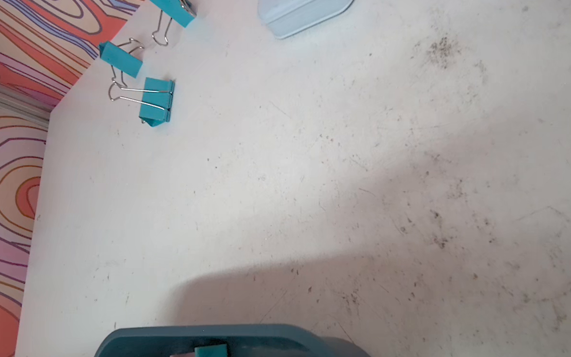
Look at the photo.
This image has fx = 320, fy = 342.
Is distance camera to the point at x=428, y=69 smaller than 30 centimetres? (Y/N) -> Y
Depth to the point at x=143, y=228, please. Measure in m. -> ~0.39 metres
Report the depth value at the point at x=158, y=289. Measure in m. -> ~0.34 metres
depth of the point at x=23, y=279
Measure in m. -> ~0.63 metres
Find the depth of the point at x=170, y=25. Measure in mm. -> ~485 millimetres
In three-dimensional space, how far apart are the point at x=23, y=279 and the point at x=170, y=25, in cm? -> ~54 centimetres
